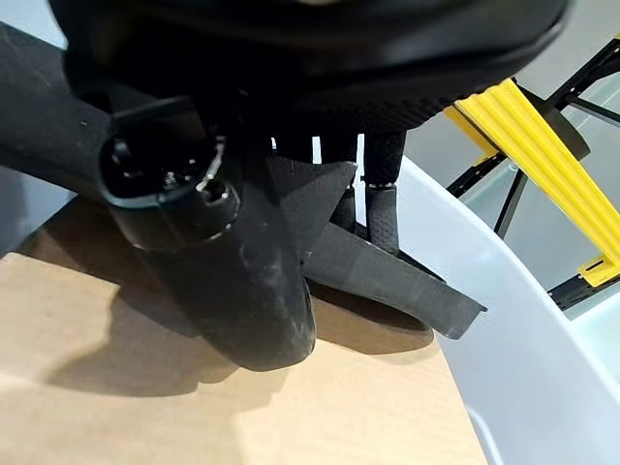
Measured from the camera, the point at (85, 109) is 6.1 centimeters away.
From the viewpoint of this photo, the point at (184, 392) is 8.5 centimeters away.
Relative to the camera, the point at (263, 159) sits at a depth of 6.4 centimeters.
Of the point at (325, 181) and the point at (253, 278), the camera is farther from the point at (325, 181).
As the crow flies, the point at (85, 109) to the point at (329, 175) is 5.8 centimeters.
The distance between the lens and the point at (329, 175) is 8.3 centimeters.
